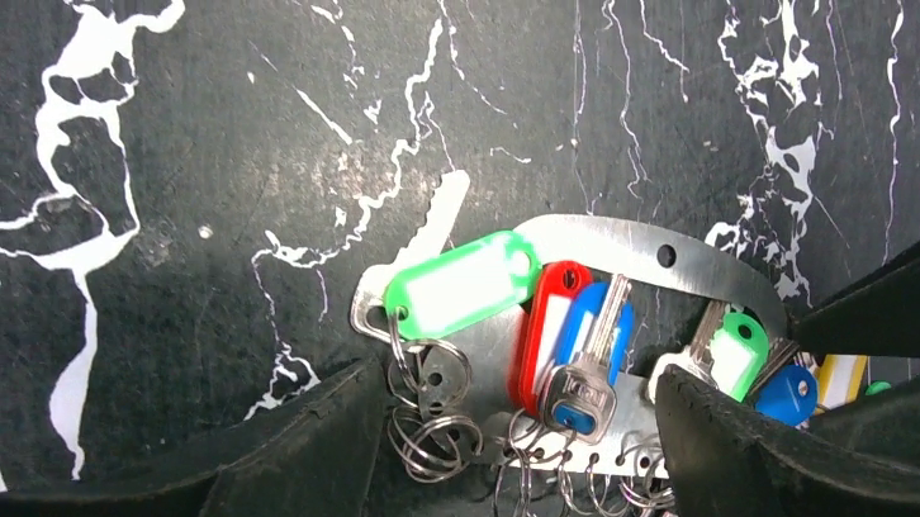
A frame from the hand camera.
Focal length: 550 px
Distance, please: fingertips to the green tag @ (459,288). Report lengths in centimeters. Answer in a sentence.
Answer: The green tag @ (459,288) is 2.9 centimetres away.
